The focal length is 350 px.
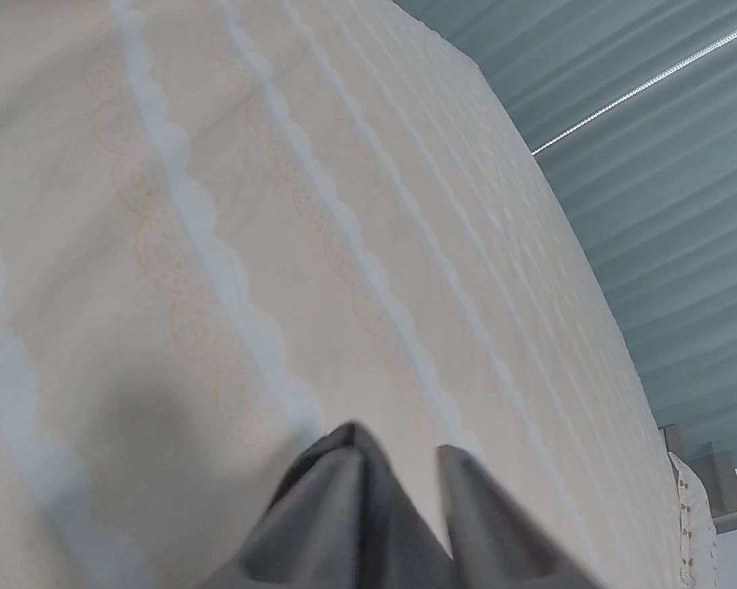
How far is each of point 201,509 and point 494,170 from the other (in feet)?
1.602

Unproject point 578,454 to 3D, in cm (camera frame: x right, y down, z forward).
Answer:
(20.3, 16.1, 29.2)

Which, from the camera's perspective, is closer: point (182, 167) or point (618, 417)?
point (182, 167)

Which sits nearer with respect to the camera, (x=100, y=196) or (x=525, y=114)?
(x=100, y=196)

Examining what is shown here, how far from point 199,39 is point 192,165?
0.087 meters

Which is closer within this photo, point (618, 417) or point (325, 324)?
point (325, 324)

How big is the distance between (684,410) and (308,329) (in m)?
1.702

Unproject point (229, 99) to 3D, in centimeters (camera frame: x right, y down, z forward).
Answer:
(-6.9, -9.3, 14.9)

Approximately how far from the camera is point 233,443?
101mm

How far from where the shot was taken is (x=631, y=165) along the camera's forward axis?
95.5cm

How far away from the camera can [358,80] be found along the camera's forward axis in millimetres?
258

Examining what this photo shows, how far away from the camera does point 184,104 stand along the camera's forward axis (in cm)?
12.9

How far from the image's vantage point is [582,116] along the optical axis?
0.991m

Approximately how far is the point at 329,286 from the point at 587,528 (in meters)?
0.324

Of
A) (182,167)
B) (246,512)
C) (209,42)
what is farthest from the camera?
(209,42)

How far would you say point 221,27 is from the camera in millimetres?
161

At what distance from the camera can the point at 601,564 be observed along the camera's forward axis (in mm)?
249

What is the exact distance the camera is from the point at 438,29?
3.781 ft

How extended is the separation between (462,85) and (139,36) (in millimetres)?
611

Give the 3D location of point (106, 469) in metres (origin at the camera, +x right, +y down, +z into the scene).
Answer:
(-0.068, 0.046, 0.074)

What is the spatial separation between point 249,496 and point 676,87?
1.448 metres

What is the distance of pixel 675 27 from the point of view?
2.265 ft

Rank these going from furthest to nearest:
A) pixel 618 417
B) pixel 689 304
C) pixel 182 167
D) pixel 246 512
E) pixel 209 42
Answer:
pixel 689 304, pixel 618 417, pixel 209 42, pixel 182 167, pixel 246 512
